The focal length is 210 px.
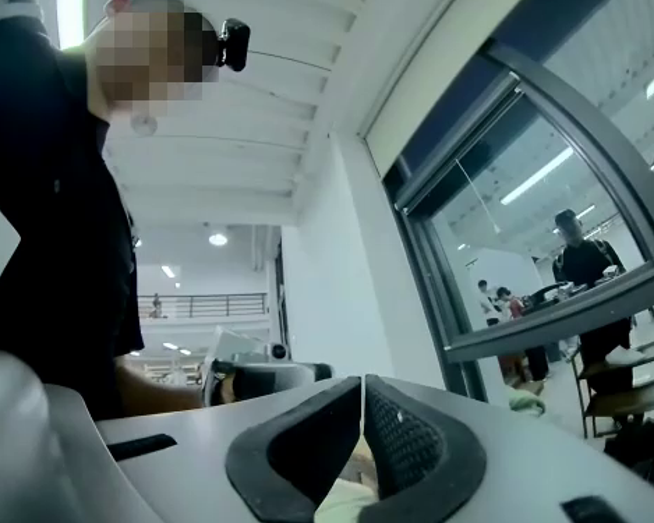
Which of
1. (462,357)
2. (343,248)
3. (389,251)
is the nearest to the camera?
(462,357)

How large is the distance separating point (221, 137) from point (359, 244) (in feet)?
5.224

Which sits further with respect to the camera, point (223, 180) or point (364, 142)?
point (223, 180)

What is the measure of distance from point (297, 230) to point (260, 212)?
443 millimetres

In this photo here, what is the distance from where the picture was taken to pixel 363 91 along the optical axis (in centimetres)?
113.2

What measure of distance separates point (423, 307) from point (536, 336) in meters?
0.488

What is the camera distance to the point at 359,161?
1.272 meters

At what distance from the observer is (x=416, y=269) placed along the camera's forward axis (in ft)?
3.142

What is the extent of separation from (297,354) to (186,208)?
77.07 inches

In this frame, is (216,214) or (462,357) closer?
(462,357)

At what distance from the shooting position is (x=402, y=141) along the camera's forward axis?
101.7 centimetres

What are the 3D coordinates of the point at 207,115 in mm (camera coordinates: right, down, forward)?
(-976, -1149, 1414)

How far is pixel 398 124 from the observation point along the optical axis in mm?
1049

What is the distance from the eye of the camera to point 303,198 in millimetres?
2110

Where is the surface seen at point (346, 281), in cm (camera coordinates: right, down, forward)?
(10.4, 10.4, 111.8)

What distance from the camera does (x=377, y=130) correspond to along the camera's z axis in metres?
1.260

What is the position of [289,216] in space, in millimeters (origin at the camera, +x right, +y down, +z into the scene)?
(-408, -480, 2266)

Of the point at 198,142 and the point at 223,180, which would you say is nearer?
the point at 198,142

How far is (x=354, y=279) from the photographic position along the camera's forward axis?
3.375 ft

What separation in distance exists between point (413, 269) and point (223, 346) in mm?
922

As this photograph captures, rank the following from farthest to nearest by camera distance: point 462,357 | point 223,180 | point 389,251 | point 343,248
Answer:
point 223,180, point 343,248, point 389,251, point 462,357

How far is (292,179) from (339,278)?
1395 mm

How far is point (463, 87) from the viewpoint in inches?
26.47
